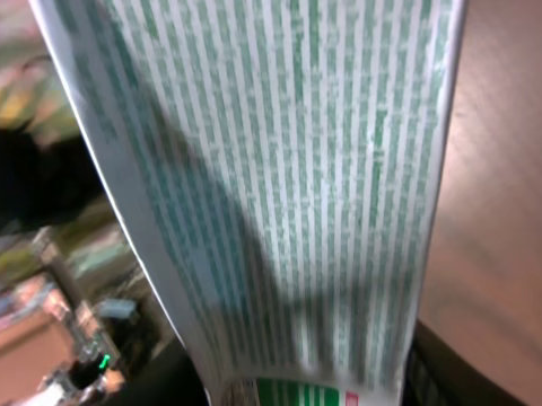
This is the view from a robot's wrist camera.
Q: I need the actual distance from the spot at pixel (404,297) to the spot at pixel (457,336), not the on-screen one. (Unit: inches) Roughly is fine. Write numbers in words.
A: Seven inches
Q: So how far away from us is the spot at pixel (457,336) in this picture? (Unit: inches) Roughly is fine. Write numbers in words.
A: Eight inches
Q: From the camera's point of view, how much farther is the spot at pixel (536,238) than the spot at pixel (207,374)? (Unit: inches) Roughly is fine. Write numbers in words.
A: Three inches
